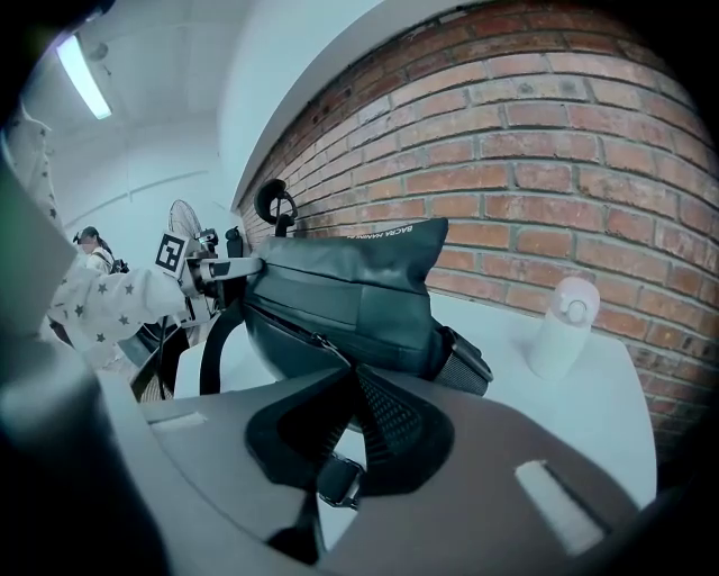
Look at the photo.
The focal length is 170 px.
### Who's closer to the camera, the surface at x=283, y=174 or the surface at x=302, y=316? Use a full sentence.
Of the surface at x=283, y=174 and the surface at x=302, y=316, nearest the camera position is the surface at x=302, y=316.

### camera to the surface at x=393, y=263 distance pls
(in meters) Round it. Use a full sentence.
The distance from the camera to the surface at x=393, y=263 is 0.12 meters.

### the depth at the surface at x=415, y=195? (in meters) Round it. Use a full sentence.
In this image, the depth of the surface at x=415, y=195 is roughly 0.37 meters.

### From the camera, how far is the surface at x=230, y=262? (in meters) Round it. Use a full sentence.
The z-distance from the camera to the surface at x=230, y=262 is 0.22 meters.

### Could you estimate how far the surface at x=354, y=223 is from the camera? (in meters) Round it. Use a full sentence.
The z-distance from the camera to the surface at x=354, y=223 is 0.56 meters.

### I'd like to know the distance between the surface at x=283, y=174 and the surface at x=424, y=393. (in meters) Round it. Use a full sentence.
Measured in 3D, the distance from the surface at x=283, y=174 to the surface at x=424, y=393 is 1.09 meters.

